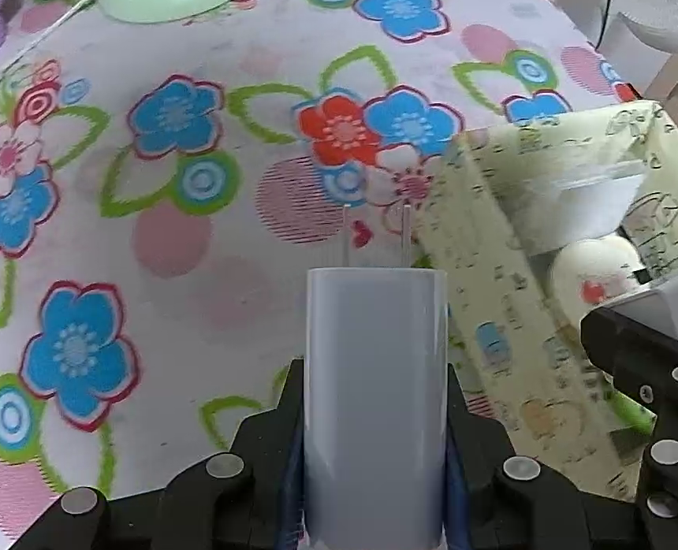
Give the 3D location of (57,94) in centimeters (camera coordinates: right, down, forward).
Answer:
(-24.3, -14.9, 34.2)

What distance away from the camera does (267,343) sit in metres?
0.277

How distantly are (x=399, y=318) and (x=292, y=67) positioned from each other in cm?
32.2

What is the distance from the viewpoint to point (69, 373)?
26.2cm

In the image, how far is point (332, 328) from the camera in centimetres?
8.7

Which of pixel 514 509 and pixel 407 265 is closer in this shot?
pixel 514 509

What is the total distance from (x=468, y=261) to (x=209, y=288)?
0.505 ft

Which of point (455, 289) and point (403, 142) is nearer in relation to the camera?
point (455, 289)

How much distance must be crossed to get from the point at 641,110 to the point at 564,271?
0.111 metres

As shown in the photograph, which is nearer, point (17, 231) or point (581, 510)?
point (581, 510)

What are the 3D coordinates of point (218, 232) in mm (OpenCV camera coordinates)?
(-77, -27, 301)

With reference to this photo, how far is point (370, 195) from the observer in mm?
316

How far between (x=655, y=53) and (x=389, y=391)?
1.481 metres

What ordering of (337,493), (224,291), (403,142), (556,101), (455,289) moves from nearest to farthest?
(337,493) < (455,289) < (224,291) < (403,142) < (556,101)

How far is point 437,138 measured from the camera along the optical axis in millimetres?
336

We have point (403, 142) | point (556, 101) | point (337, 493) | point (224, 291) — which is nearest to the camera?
point (337, 493)

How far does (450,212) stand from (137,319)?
19.3cm

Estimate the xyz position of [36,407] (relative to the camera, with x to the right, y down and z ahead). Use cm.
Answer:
(-18.9, 8.5, 25.2)

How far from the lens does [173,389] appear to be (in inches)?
10.39

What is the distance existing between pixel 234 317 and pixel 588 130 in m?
0.231

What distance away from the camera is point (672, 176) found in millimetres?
238

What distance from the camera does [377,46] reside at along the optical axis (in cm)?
36.9

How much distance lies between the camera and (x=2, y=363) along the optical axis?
10.24 inches
